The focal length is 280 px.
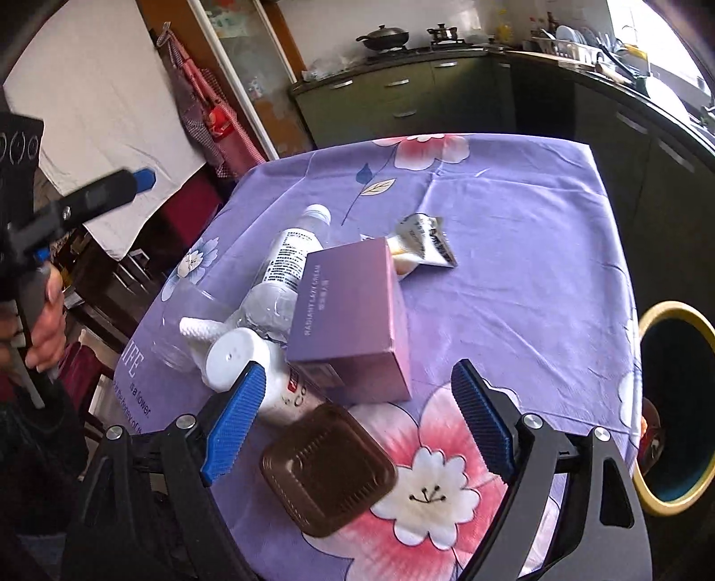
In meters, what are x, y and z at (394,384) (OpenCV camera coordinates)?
(0.022, 0.050, 0.148)

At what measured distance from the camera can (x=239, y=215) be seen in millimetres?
444

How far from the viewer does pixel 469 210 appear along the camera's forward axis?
0.876 feet

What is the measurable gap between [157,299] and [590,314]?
0.561 meters

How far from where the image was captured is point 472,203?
0.272 meters

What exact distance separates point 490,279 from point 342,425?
161mm

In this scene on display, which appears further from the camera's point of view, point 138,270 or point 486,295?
point 138,270

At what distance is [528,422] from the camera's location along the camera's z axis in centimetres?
6.6

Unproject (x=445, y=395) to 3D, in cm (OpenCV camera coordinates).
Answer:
(6.0, 6.6, 16.6)

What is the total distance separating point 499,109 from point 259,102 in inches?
56.50

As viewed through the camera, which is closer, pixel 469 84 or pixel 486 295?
pixel 486 295

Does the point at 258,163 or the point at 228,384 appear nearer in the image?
the point at 228,384

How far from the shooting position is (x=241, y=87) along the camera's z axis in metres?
0.902

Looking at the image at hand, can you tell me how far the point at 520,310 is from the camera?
183 millimetres

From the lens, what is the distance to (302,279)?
0.533 ft

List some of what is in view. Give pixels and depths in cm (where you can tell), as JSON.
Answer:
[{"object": "brown square tub", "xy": [329, 467], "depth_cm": 15.7}, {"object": "clear plastic cup", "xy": [188, 322]}, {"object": "yellow-rimmed bin", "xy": [675, 402]}, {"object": "white cup", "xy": [232, 355], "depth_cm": 13.3}, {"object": "silver sachet", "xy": [425, 239], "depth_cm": 21.6}, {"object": "purple carton", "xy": [353, 322], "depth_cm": 13.1}]

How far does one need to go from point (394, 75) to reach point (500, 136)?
1.437 meters

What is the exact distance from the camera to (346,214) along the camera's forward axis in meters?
0.331
